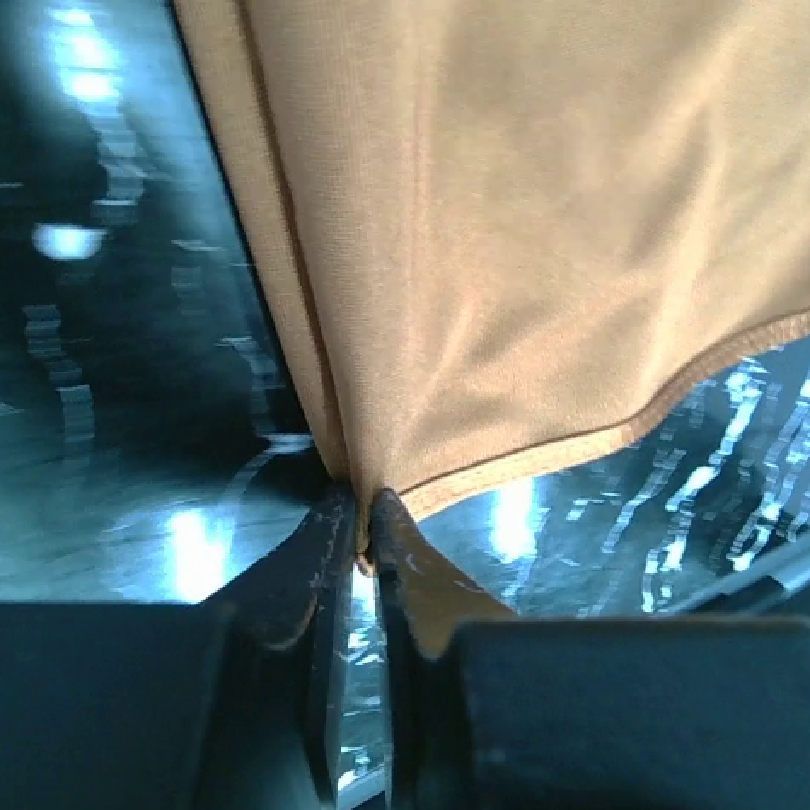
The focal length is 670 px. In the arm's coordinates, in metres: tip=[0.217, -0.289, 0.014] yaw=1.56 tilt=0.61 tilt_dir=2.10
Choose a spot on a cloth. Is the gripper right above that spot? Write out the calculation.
Cloth: at (529, 214)
Going straight down, the gripper lands at: (362, 501)
Offset right in the image ~ 0.037 m
Offset up in the image ~ 0.060 m
Image right, in the arm's axes = (cos(yaw), sin(yaw)) = (cos(1.56), sin(1.56)) = (0.011, 1.000)
Image up, in the arm's axes = (-sin(yaw), cos(yaw)) = (-1.000, 0.011)
Move = offset right * image right + offset up * image up = 0.037 * (0.011, 1.000) + 0.060 * (-1.000, 0.011) = (-0.060, 0.038) m
Goal = tip + move = (0.217, -0.289) + (-0.060, 0.038) = (0.157, -0.251) m
Length of the move = sqrt((-0.060)**2 + 0.038**2) = 0.071 m
Lined up (within 0.02 m)? 0.071 >= 0.02, so no
